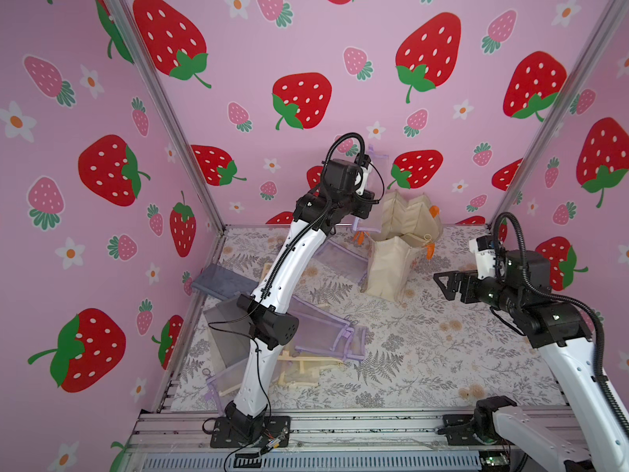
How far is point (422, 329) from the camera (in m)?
0.94
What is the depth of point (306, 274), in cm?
108.2
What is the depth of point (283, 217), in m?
1.25
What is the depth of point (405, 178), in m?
1.10
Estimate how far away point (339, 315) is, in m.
0.97
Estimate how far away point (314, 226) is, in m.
0.55
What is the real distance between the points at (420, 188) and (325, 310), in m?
0.60
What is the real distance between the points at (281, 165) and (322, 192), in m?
0.52
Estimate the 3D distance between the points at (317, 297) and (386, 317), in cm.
24.9
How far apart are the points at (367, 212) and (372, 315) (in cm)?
41.3
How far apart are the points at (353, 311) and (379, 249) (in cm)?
25.2
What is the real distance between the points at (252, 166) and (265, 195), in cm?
13.2
